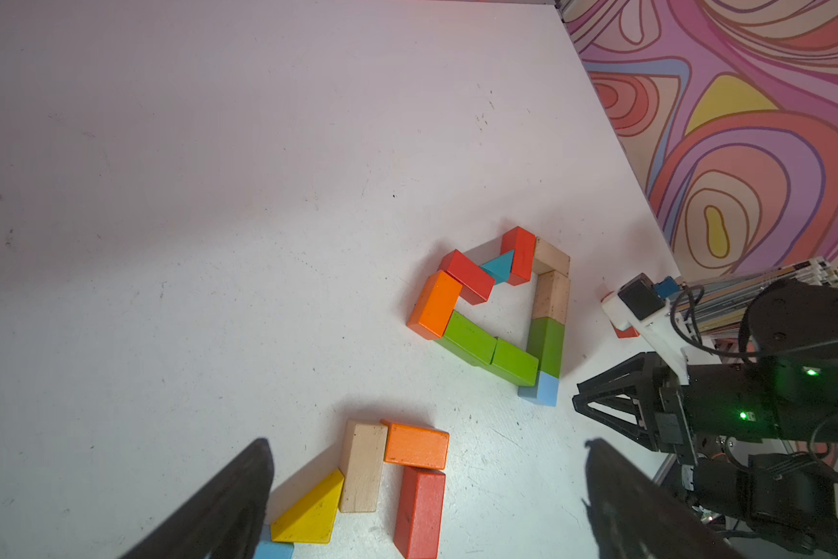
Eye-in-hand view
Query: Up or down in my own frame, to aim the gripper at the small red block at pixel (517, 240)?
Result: The gripper should go down.
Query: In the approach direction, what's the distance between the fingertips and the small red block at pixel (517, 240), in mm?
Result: 306 millimetres along the approach axis.
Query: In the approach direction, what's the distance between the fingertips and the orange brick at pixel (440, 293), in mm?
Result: 224 millimetres along the approach axis.
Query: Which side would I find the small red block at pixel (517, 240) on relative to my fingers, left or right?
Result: Right, no doubt.
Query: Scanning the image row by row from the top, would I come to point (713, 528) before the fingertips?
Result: No.
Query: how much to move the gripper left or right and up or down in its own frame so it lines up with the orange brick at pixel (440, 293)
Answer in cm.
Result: Go 1.6 centimetres right and 7.8 centimetres down.
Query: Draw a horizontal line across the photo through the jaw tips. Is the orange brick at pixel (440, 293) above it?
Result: Yes.
